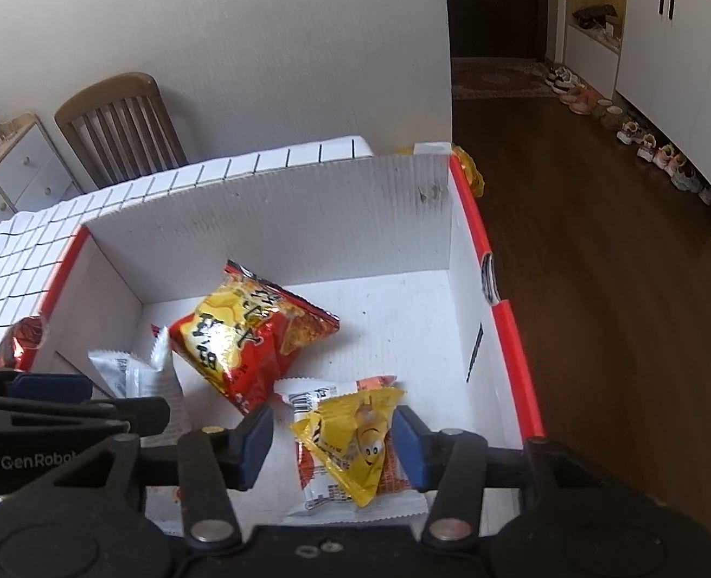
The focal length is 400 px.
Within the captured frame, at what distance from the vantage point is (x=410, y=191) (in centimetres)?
25.8

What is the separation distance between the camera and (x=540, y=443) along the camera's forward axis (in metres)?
0.087

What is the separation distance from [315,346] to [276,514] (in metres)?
0.120

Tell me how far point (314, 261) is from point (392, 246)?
0.060 meters

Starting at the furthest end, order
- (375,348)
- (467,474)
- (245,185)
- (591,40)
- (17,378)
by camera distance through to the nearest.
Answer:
1. (591,40)
2. (375,348)
3. (245,185)
4. (17,378)
5. (467,474)

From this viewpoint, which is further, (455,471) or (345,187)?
(345,187)

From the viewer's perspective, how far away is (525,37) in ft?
7.203

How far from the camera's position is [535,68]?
2246 millimetres

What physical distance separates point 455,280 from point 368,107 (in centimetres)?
97.6

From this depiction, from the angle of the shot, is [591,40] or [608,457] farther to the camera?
[591,40]

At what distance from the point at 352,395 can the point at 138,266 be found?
212 mm

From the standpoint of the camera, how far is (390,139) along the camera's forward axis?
119.0 cm

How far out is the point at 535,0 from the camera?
1967 millimetres

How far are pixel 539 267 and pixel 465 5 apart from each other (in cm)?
191.7

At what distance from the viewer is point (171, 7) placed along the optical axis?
0.790 m

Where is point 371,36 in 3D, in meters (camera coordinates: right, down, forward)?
(0.051, -0.679, 0.930)

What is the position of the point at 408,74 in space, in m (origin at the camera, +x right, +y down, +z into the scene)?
(0.155, -0.608, 1.024)

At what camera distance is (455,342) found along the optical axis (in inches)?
10.75

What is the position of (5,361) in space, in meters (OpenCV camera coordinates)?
(-0.310, 0.058, 0.253)

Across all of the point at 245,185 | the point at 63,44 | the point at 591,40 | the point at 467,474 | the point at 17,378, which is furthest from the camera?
the point at 591,40

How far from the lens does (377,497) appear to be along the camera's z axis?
0.628 ft

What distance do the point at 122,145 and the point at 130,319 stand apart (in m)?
1.038
